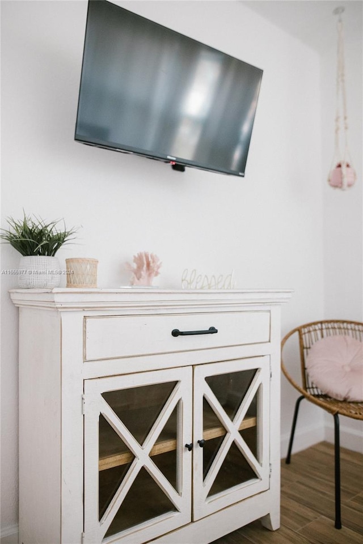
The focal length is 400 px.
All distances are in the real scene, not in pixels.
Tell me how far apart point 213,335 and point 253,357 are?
23 cm

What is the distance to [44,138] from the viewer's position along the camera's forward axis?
152 centimetres

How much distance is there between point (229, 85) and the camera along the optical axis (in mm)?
1769

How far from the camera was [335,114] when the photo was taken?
2539mm

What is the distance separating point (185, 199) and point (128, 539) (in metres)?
1.39

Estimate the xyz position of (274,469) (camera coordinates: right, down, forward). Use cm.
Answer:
(36, 77, 155)

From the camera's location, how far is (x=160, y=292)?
47.6 inches

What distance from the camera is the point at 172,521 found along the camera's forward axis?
126cm

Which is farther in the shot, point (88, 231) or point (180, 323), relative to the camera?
point (88, 231)

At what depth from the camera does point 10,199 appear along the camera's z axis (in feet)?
4.68

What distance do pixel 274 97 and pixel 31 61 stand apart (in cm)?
143

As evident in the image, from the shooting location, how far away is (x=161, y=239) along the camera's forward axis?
1830mm

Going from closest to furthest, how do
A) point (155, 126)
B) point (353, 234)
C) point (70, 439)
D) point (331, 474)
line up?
point (70, 439) < point (155, 126) < point (331, 474) < point (353, 234)

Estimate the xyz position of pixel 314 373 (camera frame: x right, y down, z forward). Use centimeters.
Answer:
(66, 50, 196)

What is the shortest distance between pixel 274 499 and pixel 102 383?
923 mm

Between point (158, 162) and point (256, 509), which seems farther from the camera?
point (158, 162)

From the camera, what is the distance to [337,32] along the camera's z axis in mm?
2393

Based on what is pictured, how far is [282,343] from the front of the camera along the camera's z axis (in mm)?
2107

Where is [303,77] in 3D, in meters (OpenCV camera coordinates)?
(0.78, -1.24, 2.52)

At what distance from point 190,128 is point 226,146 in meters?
0.21

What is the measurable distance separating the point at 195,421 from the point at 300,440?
1324 millimetres

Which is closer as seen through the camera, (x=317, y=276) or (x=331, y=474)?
(x=331, y=474)

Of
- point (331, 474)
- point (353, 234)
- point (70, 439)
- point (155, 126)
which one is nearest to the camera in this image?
point (70, 439)
